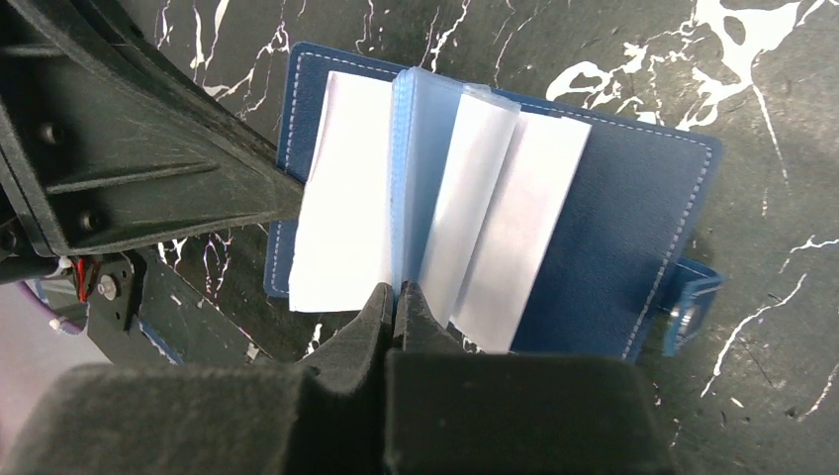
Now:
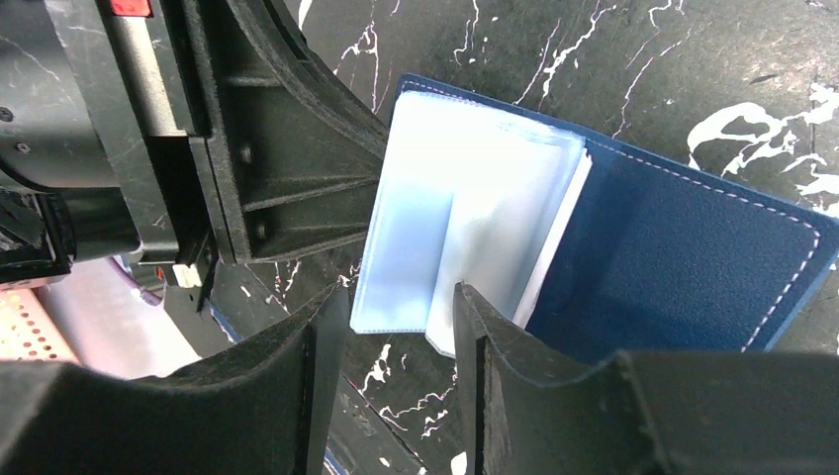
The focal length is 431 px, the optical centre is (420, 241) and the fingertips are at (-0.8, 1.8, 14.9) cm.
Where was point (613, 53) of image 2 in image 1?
[483, 32]
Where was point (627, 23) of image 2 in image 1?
[490, 6]
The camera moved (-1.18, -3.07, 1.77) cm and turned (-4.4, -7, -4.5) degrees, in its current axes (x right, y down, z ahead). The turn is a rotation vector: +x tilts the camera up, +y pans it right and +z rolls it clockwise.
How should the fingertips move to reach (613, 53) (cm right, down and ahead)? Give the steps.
In image 1: (483, 32)
Lens distortion: small
With the camera's turn undone = (483, 32) rotated by (4.4, 7, 4.5) degrees = (561, -9)
Parallax in y = -9 - 53 = -62 px
Pixels from centre = -9 - 241 = -250 px
Depth = (focal length × move down - pixels from centre × move ahead) / parallax = (431 × (-3.07) - (-250) × 1.77) / (-62) = (-1323.17 - (-442.5)) / (-62) = -880.67 / (-62) = 14.2 cm
Right of the camera ≈ 6.5 cm
Down from the camera ≈ -6.3 cm
From the fingertips = (right, down, depth) - fingertips = (6.5, -6.3, 14.2) - (-0.8, 1.8, 14.9) = (7.3, -8.1, -0.7) cm
Between the fingers? no
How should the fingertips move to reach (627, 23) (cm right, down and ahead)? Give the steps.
In image 1: (490, 6)
Lens distortion: small
With the camera's turn undone = (490, 6) rotated by (4.4, 7, 4.5) degrees = (571, -38)
Parallax in y = -38 - 23 = -61 px
Pixels from centre = -38 - 241 = -279 px
Depth = (focal length × move down - pixels from centre × move ahead) / parallax = (431 × (-3.07) - (-279) × 1.77) / (-61) = (-1323.17 - (-493.83)) / (-61) = -829.34 / (-61) = 13.6 cm
Right of the camera = (x - centre x) × depth / focal length = (627 - 420) × 13.6 / 431 = 6.5 cm
Down from the camera = (y - centre y) × depth / focal length = (23 - 241) × 13.6 / 431 = -6.9 cm
From the fingertips = (right, down, depth) - fingertips = (6.5, -6.9, 13.6) - (-0.8, 1.8, 14.9) = (7.3, -8.7, -1.3) cm
Between the fingers? no
